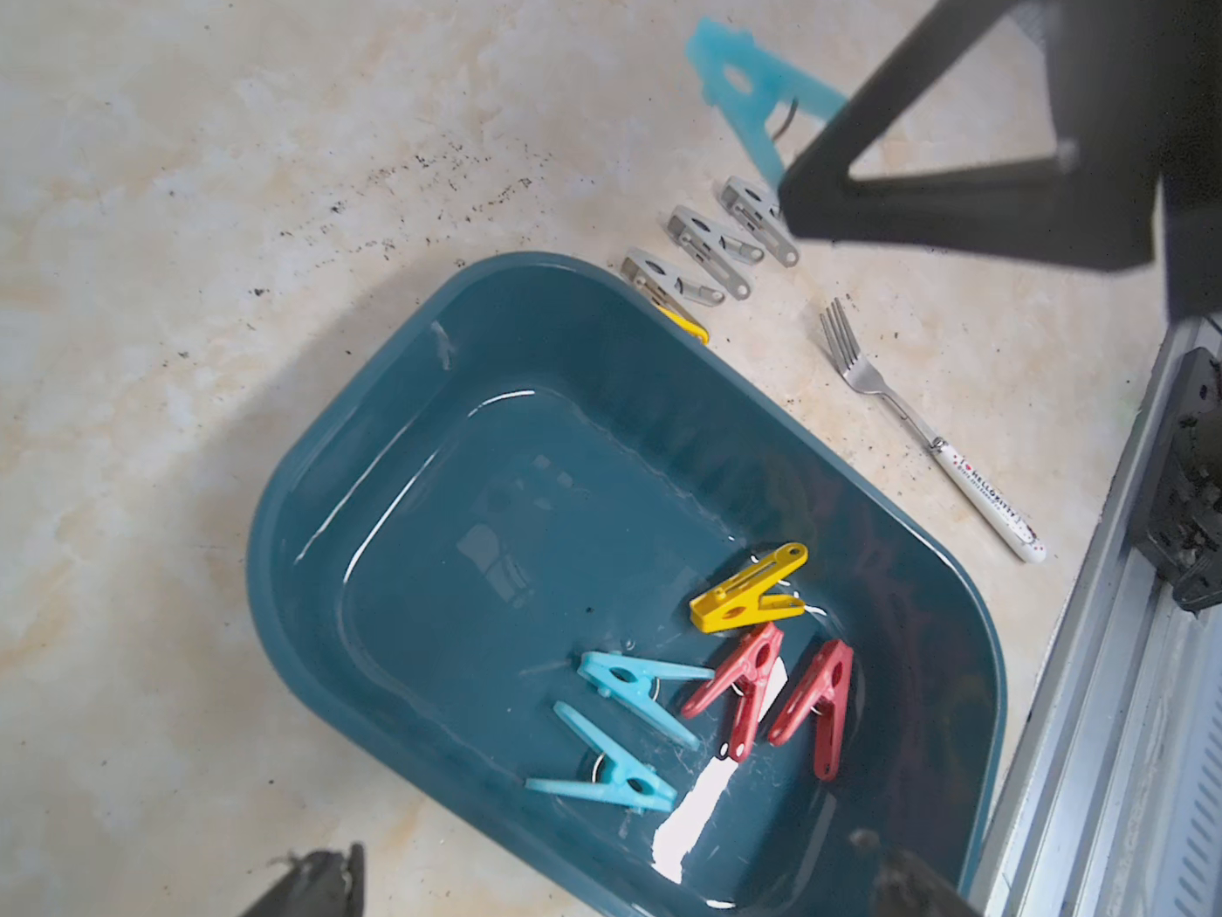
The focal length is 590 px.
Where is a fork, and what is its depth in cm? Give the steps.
Location: (853, 363)
Edge pixels: (820, 315), (1031, 562)
Size in pixels = sqrt((1031 - 820)^2 + (562 - 315)^2) = 325 px
Physical size ≈ 17.3 cm
Distance from the camera = focal length * physical size / size in pixels = 590 * 17.3 / 325 = 31.4 cm
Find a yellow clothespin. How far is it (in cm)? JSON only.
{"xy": [737, 603], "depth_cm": 24.4}
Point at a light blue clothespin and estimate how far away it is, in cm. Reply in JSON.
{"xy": [626, 785], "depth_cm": 21.2}
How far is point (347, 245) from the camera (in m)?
0.244
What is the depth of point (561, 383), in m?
0.245
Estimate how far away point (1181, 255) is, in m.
0.097
